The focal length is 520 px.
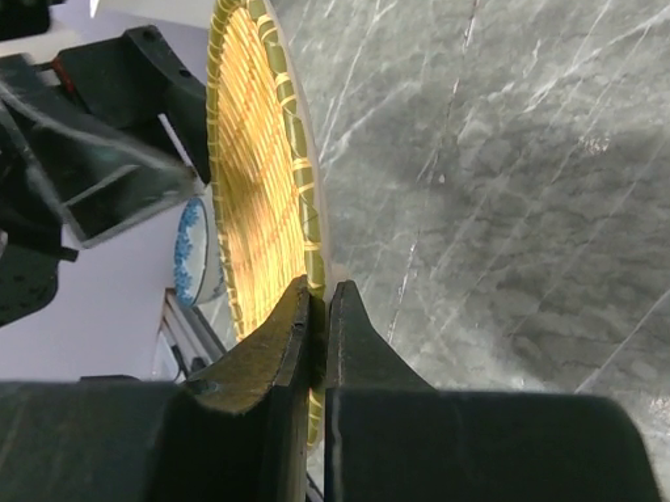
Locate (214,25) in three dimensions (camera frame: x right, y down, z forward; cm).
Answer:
(-5.0, -9.4, 21.1)

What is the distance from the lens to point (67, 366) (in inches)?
31.02

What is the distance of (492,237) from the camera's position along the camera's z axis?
0.28m

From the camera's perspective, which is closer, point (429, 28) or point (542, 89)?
point (542, 89)

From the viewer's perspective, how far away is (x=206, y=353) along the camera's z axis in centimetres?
64.7

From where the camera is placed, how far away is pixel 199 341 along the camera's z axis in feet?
2.22

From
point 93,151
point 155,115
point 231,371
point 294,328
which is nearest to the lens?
point 231,371

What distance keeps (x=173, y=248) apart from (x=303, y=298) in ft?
2.37

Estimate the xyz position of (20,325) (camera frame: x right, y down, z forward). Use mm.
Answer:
(-446, 105, 736)

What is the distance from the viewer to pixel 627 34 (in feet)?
0.71

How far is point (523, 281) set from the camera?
25.7cm

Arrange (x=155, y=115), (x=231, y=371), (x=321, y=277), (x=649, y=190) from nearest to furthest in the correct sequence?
1. (x=231, y=371)
2. (x=321, y=277)
3. (x=649, y=190)
4. (x=155, y=115)

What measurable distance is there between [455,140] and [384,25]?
0.419 ft

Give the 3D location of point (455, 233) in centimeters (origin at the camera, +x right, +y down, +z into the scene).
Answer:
(7.0, -1.0, 29.9)

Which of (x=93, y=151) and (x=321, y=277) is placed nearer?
(x=321, y=277)

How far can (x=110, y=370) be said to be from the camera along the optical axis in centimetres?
82.4

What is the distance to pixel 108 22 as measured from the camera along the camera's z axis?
2.188ft

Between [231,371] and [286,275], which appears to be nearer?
[231,371]

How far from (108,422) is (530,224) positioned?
249 millimetres

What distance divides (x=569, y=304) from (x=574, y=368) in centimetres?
2.8

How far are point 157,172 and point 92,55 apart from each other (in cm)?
10.6

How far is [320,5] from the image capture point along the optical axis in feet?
1.52

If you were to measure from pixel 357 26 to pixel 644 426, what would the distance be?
0.34 metres
